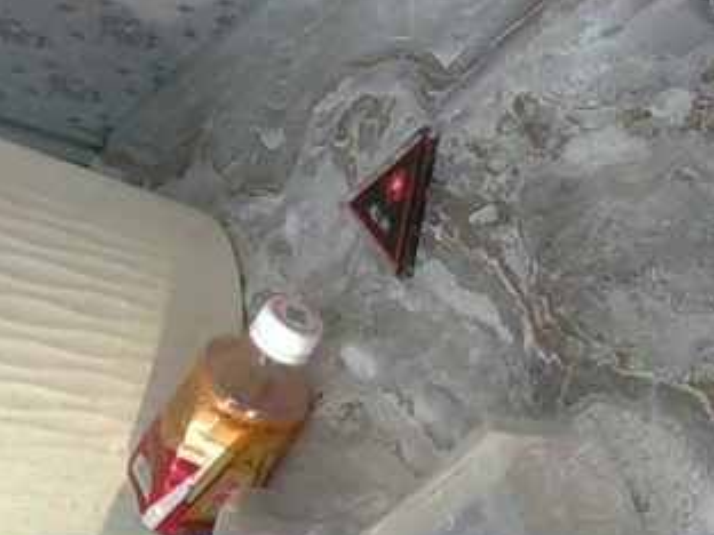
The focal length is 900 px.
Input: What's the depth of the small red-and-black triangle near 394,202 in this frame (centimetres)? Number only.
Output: 40.9
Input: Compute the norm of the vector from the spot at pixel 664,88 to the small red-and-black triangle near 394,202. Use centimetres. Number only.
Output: 14.1
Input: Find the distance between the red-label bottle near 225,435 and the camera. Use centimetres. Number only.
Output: 41.4
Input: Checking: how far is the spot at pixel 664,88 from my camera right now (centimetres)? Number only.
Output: 30.3
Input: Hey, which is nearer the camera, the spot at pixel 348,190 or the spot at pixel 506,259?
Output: spot at pixel 506,259
